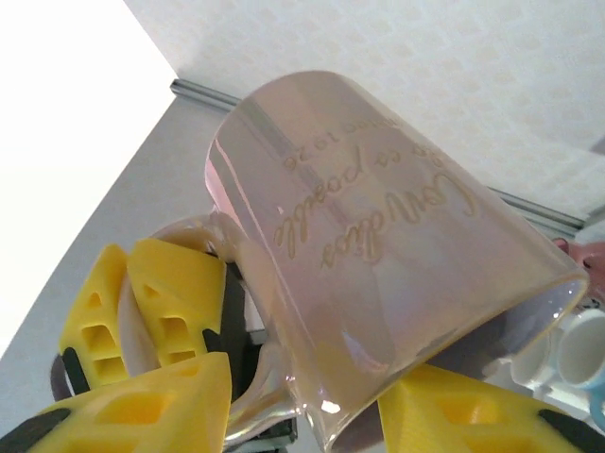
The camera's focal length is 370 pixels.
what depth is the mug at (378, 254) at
approx. 3.2 inches
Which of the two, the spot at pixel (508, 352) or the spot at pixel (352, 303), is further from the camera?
the spot at pixel (508, 352)
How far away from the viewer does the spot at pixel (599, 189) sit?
approx. 24.6 inches
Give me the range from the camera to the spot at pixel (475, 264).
approx. 3.0 inches
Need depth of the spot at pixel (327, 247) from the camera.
approx. 3.5 inches
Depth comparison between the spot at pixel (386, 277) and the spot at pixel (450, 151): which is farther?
the spot at pixel (450, 151)
